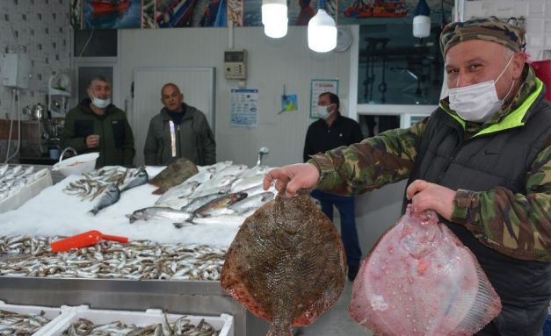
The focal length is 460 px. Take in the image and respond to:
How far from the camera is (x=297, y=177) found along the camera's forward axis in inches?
66.0

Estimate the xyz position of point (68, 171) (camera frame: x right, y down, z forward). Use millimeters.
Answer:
(-2043, 34, 4593)

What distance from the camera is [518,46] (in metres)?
1.64

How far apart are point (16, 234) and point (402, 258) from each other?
9.59 feet

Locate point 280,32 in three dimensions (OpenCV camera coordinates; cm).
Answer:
(5, -135, 456)

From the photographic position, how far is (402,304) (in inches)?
57.4

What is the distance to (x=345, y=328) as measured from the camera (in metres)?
4.64

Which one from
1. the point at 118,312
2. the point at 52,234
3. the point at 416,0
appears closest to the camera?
the point at 118,312

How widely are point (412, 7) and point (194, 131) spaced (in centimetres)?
415

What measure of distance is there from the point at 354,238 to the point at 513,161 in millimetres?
4389

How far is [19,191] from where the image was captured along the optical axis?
12.7 ft

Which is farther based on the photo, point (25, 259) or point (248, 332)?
point (25, 259)

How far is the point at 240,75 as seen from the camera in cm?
811

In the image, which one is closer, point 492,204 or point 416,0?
point 492,204

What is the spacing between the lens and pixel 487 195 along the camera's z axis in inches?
54.0

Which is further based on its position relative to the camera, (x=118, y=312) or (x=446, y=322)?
(x=118, y=312)

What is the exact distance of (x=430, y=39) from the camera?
24.4 ft

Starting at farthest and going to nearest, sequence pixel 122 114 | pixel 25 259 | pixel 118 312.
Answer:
1. pixel 122 114
2. pixel 25 259
3. pixel 118 312

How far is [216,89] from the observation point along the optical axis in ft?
27.5

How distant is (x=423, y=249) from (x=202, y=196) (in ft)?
8.17

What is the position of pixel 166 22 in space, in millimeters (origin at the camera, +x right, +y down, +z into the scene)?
(-2011, -2696, 8523)

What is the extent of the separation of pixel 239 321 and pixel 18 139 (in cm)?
682

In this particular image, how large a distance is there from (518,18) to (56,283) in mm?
3281
